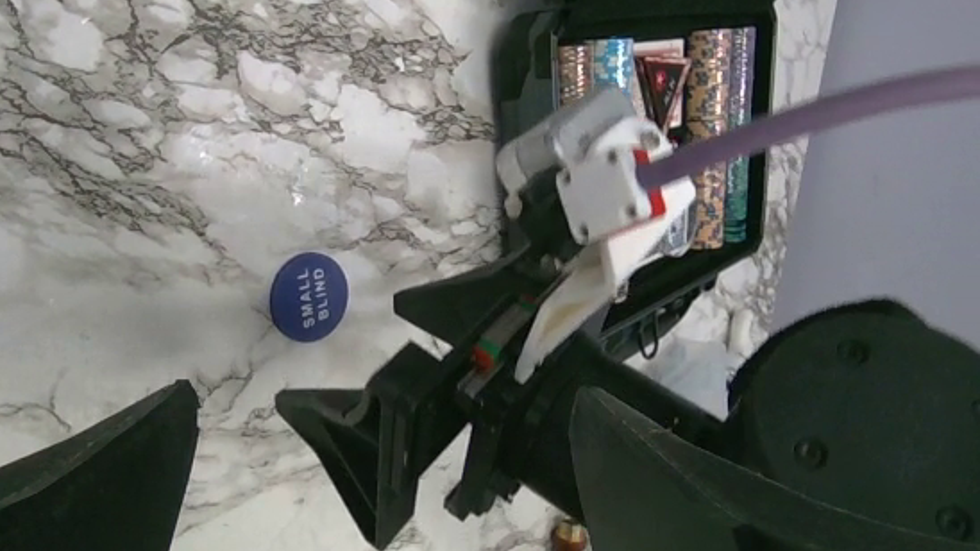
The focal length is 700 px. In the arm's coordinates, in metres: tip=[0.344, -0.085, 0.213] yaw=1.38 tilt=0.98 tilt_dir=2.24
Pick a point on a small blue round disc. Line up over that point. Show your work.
Small blue round disc: pixel (310, 285)
Going straight down, the gripper lands at: (68, 297)
Error right in the image ≈ 0.120 m
Error up in the image ≈ -0.008 m
Image right, in the arm's axes = (cos(yaw), sin(yaw)) = (cos(1.38), sin(1.38)) = (0.190, 0.982)
Image up, in the arm's axes = (-sin(yaw), cos(yaw)) = (-0.982, 0.190)
Move = error right × image right + error up × image up = 0.120 × (0.190, 0.982) + (-0.008) × (-0.982, 0.190) = (0.031, 0.116) m
Target = tip + move = (0.344, -0.085) + (0.031, 0.116) = (0.375, 0.031) m
Length of the move = √(0.031² + 0.116²) = 0.120 m
Lined up to begin with (within 0.02 m)? 0.120 ≥ 0.02, so no
